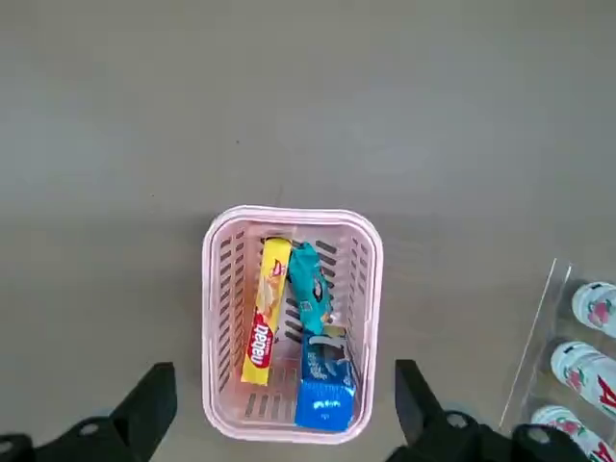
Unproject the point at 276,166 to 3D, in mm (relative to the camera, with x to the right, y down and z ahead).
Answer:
(-48, -96, 548)

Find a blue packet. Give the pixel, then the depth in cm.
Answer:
[322,397], 40.2 cm

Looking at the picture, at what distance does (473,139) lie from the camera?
538 mm

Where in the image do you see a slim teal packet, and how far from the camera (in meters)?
(310, 289), 0.520 meters

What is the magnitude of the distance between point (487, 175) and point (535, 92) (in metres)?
0.132

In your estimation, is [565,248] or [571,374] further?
[565,248]

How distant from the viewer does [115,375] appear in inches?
23.42

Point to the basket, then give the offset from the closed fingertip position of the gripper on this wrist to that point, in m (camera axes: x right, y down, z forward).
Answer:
(294,212), offset (-0.008, -0.077, 0.248)

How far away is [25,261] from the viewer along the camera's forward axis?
571 millimetres

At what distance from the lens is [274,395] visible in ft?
1.671

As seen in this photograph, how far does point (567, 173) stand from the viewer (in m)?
0.541

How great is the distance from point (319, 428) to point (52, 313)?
45.9cm

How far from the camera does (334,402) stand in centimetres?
40.2

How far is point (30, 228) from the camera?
1.852ft

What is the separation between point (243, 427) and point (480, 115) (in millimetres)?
525

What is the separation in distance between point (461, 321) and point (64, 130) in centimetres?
66.4

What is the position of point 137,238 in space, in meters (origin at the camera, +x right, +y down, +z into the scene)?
(-0.262, 0.008, 0.565)

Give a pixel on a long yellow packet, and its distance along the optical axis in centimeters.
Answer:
[262,313], 47.8 centimeters

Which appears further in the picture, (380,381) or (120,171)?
(380,381)

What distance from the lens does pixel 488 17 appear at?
516mm
